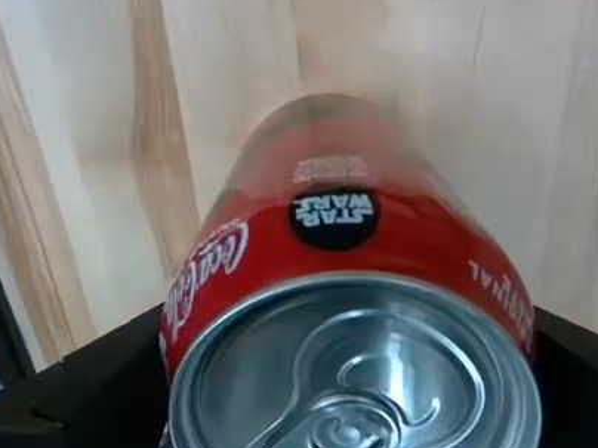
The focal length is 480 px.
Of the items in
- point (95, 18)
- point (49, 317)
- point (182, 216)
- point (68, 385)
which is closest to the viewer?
point (68, 385)

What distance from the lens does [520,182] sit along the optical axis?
0.18m

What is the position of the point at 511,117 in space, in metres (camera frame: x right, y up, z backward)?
(0.074, 0.037, -0.171)

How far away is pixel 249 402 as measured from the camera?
73mm

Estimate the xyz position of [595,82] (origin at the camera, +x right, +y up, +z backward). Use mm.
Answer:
(99, 47, -166)

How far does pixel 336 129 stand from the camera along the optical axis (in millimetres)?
125

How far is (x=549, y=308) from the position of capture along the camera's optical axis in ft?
0.66

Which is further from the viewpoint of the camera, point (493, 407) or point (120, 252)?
point (120, 252)

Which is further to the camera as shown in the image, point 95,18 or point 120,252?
point 120,252

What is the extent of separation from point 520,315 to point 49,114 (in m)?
0.17

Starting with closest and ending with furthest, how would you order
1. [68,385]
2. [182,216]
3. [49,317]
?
[68,385] < [182,216] < [49,317]

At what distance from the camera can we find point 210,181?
18.4cm

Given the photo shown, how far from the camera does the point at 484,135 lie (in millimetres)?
174

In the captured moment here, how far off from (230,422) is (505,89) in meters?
0.15

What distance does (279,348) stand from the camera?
70 mm

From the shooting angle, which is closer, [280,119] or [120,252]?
[280,119]

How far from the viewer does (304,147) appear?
10.6 cm

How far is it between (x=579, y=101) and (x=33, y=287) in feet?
0.75

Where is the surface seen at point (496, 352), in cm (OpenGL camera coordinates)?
(2.8, -1.8, -6.9)

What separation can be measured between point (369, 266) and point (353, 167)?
0.081ft

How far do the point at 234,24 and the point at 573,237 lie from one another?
0.15 metres

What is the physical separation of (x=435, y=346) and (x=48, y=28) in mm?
166

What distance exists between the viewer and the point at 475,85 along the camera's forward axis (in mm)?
167
